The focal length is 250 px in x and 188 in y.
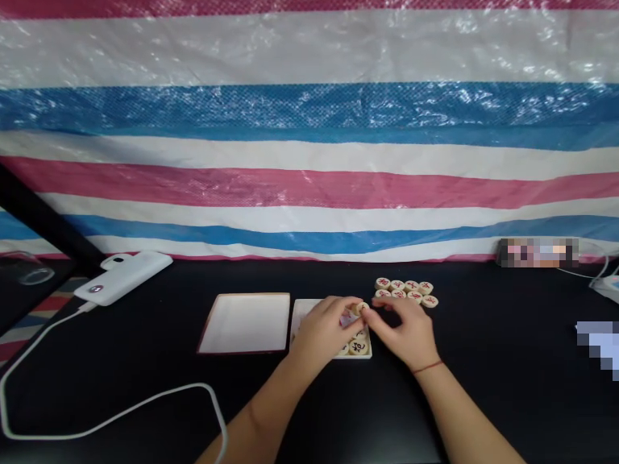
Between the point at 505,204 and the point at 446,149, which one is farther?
the point at 505,204

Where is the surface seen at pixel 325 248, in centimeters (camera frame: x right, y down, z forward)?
(3.1, 4.1, 46.0)

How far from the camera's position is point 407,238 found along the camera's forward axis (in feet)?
1.485

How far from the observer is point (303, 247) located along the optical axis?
1.505 feet

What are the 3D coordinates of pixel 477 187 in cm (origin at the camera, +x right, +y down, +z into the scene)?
(24.7, -8.6, 36.0)

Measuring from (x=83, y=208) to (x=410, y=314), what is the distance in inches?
21.49

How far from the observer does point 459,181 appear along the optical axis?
354 mm

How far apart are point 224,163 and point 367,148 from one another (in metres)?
0.197

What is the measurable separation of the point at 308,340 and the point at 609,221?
65.1 cm

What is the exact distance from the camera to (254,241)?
0.472 meters

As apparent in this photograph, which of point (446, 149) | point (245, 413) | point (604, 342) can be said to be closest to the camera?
point (245, 413)

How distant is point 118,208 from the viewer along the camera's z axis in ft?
1.394

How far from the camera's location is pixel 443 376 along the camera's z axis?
28.0 cm

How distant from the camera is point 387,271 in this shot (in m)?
0.618

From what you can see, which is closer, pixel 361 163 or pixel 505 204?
pixel 361 163

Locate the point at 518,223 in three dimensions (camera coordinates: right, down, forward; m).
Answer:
(0.406, -0.021, 0.465)

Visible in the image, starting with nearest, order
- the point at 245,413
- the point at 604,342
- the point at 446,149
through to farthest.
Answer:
the point at 245,413
the point at 446,149
the point at 604,342

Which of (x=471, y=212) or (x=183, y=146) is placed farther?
(x=471, y=212)

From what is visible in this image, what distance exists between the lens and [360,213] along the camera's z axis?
40.5 cm

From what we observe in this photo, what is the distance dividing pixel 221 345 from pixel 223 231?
0.791ft

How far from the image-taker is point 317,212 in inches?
16.06

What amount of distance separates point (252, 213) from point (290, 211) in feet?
0.194

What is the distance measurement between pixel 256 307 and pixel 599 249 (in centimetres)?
73.7
